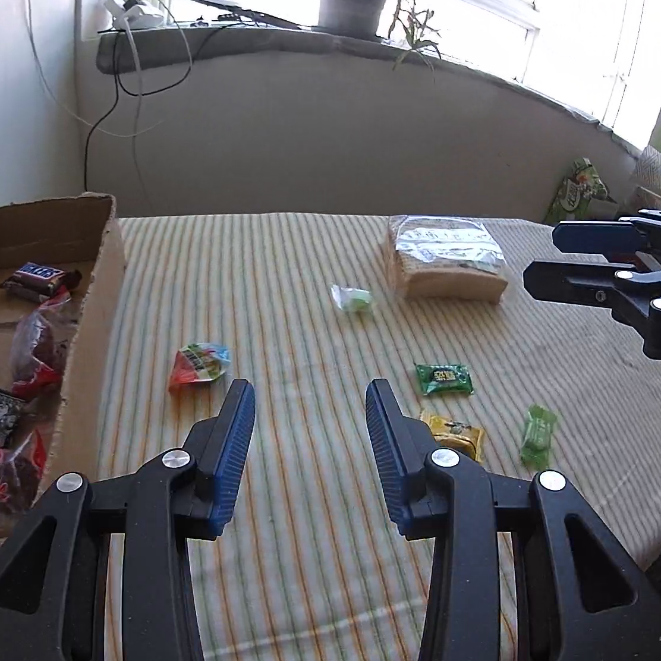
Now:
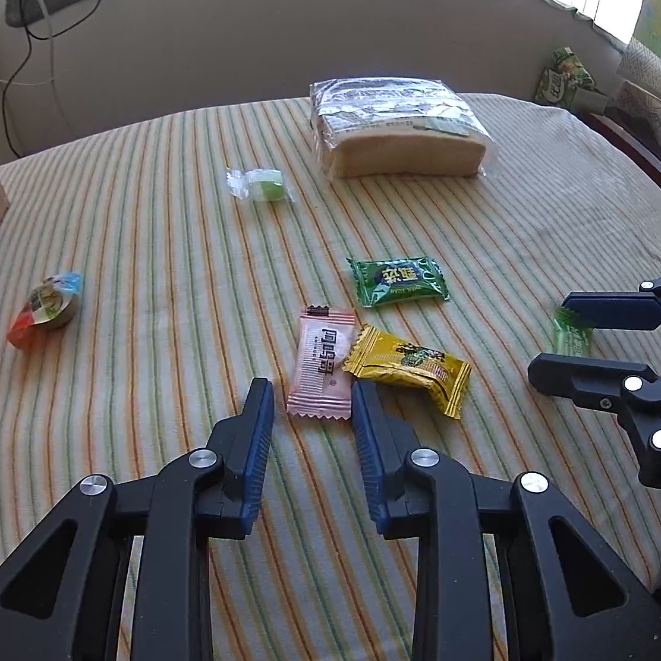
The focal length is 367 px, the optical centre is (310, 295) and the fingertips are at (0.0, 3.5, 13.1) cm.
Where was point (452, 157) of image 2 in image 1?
[483, 288]
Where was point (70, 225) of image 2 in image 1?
[199, 299]
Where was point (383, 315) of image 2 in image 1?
[433, 402]
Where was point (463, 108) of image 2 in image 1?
[495, 251]
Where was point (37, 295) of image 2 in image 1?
[195, 358]
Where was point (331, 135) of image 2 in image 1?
[405, 269]
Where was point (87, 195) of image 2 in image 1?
[209, 275]
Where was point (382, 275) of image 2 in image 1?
[434, 375]
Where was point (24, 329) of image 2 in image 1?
[186, 383]
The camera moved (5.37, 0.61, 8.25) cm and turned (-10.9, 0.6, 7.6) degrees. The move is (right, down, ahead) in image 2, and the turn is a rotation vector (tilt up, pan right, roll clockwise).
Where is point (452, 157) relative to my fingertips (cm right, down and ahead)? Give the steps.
In image 1: (483, 288)
Lens distortion: too large to triangulate
Depth ≈ 21.2 cm
Right of the camera ≈ 9.1 cm
Down from the camera ≈ -8.9 cm
Offset = (right, down, depth) - fingertips = (9.1, -8.9, 21.2) - (0.0, 3.5, 13.1) = (9.1, -12.4, 8.1) cm
Would closing now pinch that exact spot? no
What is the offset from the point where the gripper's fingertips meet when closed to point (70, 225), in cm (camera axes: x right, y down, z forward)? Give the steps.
In image 1: (199, 299)
Lens distortion: too large to triangulate
Depth ≈ 18.1 cm
Right of the camera ≈ -14.3 cm
Down from the camera ≈ -4.2 cm
Offset = (right, down, depth) - fingertips = (-14.3, -4.2, 18.1) - (0.0, 3.5, 13.1) = (-14.3, -7.7, 5.0) cm
Would closing now pinch that exact spot? no
